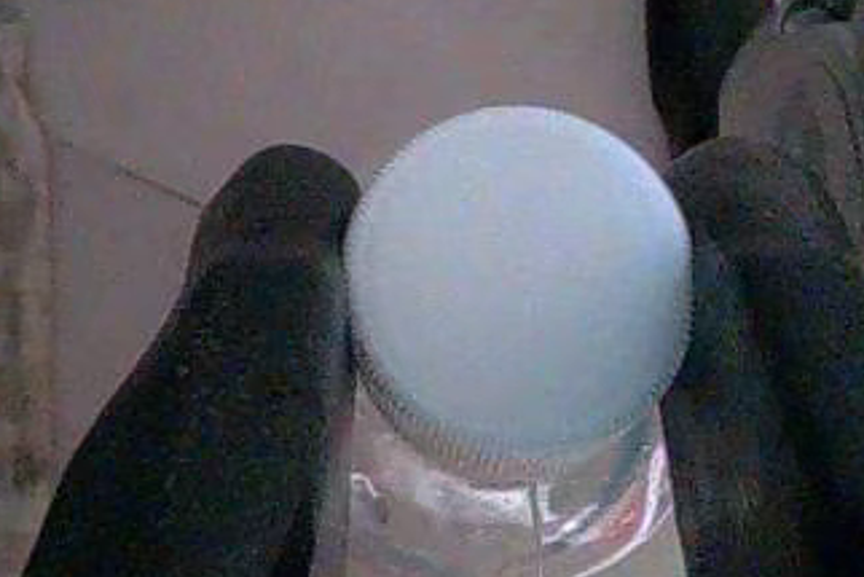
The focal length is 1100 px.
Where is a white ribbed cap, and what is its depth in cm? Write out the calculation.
Location: (519, 245)
Edge pixels: (517, 108), (517, 470)
Size in the image = 470 − 108 = 362 px
Real size ≈ 2.8 cm
Depth = focal length × real size / size in the image = 1100 × 2.8 / 362 = 8.5 cm
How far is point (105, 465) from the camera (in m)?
0.063
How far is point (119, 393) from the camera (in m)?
0.070
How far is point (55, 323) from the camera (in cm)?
65.0
